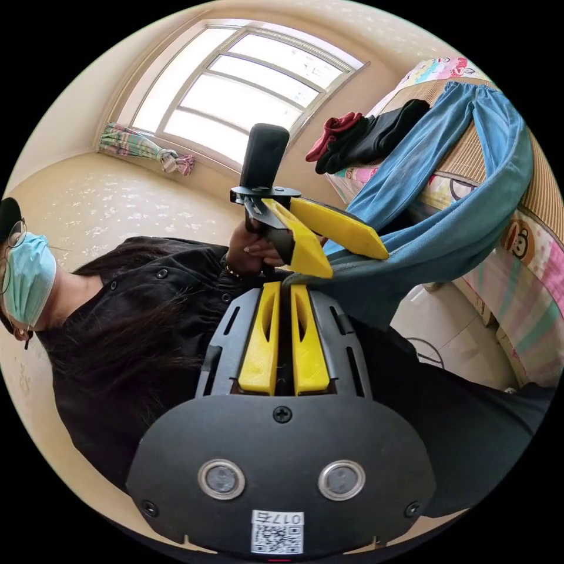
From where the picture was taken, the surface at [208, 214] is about 116.5cm away.
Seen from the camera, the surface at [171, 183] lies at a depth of 119.1cm.
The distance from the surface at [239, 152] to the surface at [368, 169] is 148.5cm.
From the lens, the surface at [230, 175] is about 135.6cm away.
